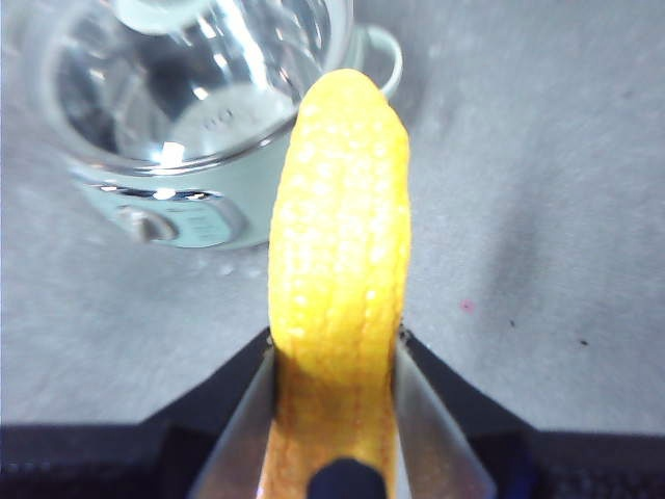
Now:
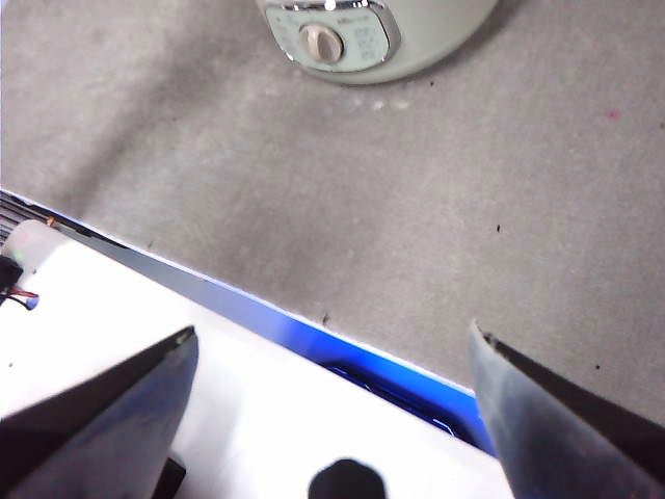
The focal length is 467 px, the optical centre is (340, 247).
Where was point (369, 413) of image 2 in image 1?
out of view
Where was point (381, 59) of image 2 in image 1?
[223, 241]
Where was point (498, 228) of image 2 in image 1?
hidden
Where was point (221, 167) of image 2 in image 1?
[23, 339]
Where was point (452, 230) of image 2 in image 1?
hidden
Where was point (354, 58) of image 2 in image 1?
[191, 239]
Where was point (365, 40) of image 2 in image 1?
[202, 226]
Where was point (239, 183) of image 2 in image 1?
[46, 363]
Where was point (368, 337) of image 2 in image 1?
out of view
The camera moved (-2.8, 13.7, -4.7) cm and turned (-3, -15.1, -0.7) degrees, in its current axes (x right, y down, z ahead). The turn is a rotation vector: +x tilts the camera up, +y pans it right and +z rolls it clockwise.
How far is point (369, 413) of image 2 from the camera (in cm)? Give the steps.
Same point in image 1: out of view, so can't triangulate
Depth by eye ≈ 35.9 cm
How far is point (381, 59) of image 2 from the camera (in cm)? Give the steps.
Same point in image 1: (223, 241)
Lens distortion: small
Corrected for the turn = (223, 241) rotated by (3, 15.1, 0.7) degrees = (349, 216)
Disparity in y = 216 - 59 = 157 px
Pixels from centre = 216 - 247 = -31 px
Depth = (focal length * move down - pixels from centre * move ahead) / disparity = (467 * 13.7 - (-31) * (-4.7)) / 157 = (6397.9 - 145.7) / 157 = 6252.2 / 157 = 39.8 cm
